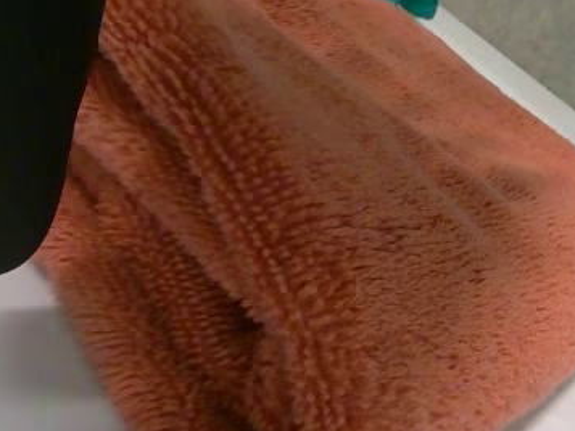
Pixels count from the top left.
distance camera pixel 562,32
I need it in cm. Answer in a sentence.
The distance between the lens and pixel 562,32 is 71.9 centimetres.
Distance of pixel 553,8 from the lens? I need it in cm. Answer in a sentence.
The range from the camera to pixel 553,8 is 72.8 centimetres.
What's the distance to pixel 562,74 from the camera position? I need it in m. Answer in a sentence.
Pixel 562,74 lies at roughly 0.719 metres from the camera.
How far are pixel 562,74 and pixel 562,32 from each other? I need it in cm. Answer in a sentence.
The distance of pixel 562,74 from pixel 562,32 is about 5.0 centimetres.
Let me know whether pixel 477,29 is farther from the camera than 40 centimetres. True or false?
True.
